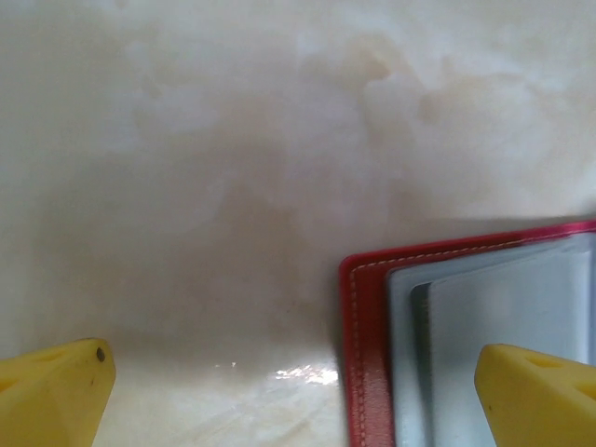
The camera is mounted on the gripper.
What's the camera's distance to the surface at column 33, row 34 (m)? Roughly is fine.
Around 0.09 m.
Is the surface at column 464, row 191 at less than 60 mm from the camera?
No.
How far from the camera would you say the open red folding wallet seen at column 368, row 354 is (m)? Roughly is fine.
Around 0.11 m.
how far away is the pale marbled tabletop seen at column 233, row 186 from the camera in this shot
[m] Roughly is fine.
Around 0.10 m.
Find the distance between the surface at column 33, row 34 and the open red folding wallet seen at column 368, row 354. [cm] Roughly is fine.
Around 12 cm.
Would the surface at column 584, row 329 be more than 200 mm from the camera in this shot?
No.
